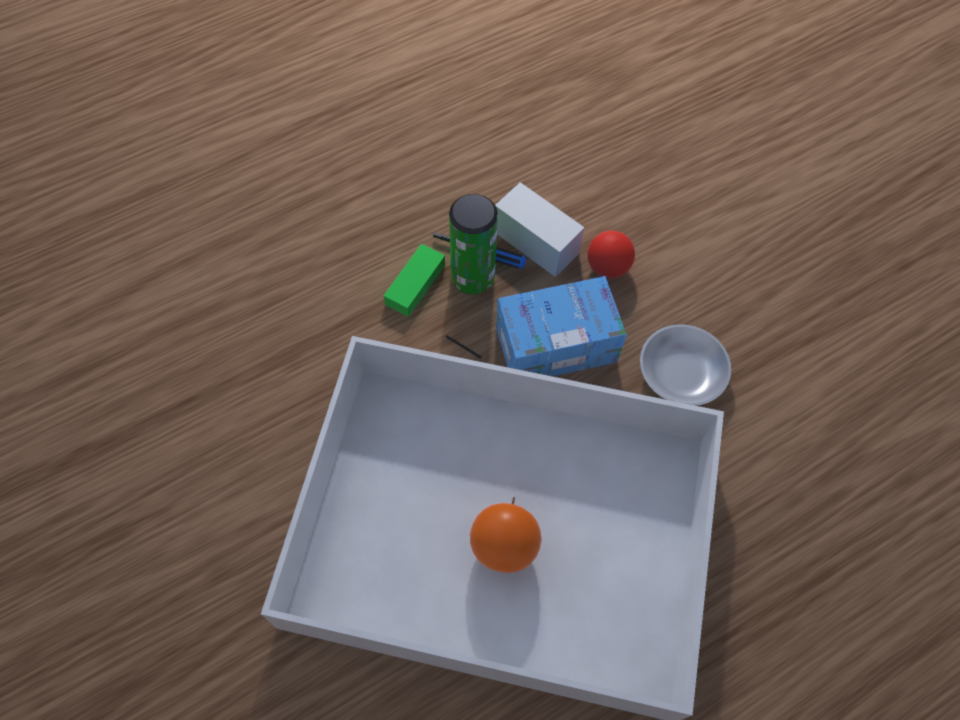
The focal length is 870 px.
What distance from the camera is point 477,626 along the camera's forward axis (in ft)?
2.873

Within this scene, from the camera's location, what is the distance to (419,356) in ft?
3.073

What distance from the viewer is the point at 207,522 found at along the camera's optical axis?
36.36 inches

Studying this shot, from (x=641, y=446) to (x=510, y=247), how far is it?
11.78 inches

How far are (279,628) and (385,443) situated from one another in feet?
0.722

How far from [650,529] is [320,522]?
348 mm

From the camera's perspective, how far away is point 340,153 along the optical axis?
115.0cm

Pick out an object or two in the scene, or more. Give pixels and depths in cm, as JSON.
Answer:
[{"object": "ball", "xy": [611, 254], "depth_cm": 102.1}, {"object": "can", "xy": [473, 243], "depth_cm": 95.3}]

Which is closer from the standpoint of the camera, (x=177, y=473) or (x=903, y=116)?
(x=177, y=473)

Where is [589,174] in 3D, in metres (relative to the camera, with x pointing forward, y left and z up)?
(1.139, -0.143, 0.242)

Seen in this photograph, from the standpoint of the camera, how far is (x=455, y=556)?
0.907 meters

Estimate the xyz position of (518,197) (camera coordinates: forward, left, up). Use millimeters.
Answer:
(1053, -46, 196)

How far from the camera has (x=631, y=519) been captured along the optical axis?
3.043ft

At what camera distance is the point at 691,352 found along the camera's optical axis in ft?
3.337

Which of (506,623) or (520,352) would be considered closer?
(506,623)

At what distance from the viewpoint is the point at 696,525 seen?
0.899 meters

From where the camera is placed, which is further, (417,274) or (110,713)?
(417,274)

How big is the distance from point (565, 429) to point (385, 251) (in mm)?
318
